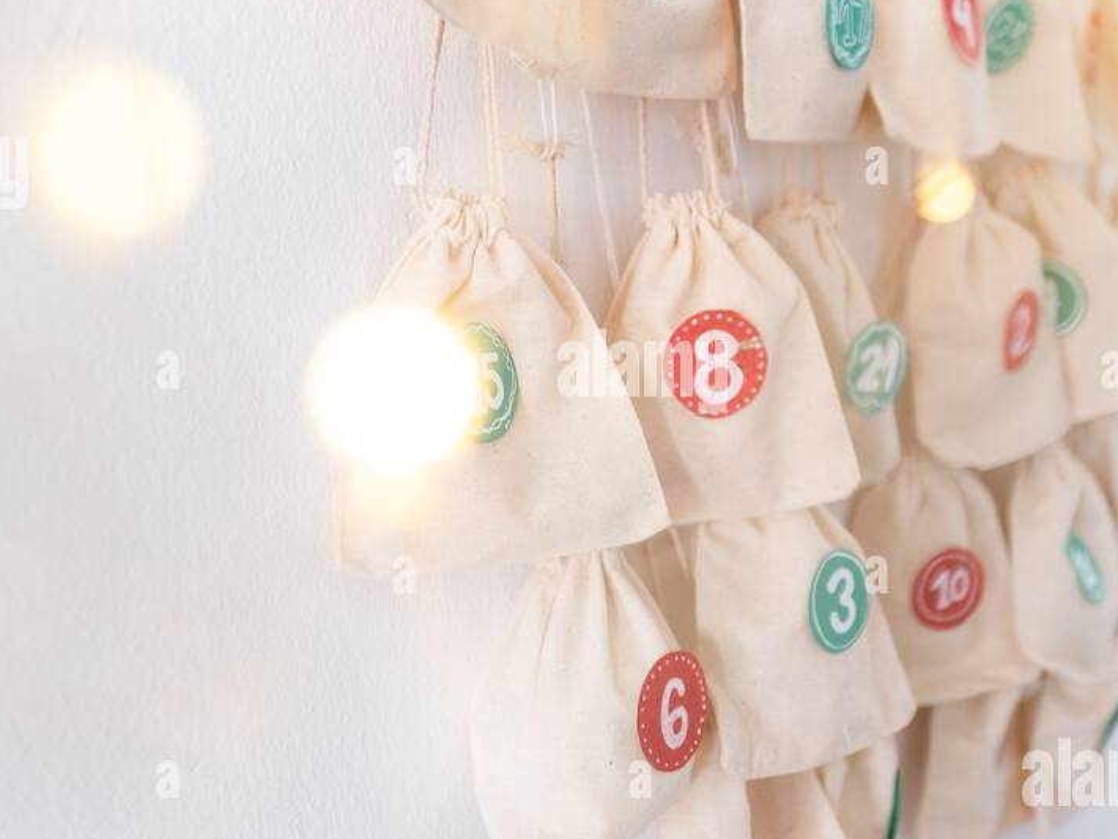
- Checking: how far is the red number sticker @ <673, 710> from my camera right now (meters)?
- About 0.615 meters from the camera.
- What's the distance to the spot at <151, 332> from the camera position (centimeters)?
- 56.6 centimeters.
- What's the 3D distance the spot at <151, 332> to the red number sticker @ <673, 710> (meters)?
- Straight line: 0.206 meters.
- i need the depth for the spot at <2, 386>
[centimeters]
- It's 54.2 centimeters away.
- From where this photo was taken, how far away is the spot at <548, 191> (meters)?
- Roughly 0.639 meters.
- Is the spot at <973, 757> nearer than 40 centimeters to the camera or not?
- no
